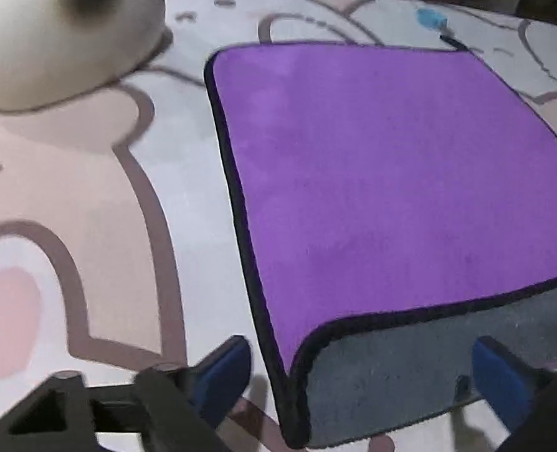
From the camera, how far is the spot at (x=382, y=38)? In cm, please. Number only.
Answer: 44.6
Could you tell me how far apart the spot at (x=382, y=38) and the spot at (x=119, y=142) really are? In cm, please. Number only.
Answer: 29.5
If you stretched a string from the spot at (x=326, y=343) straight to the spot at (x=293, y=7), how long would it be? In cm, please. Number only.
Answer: 40.5
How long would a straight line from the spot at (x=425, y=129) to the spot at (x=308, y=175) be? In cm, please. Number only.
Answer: 11.3
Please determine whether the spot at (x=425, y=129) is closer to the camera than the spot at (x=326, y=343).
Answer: Nope.
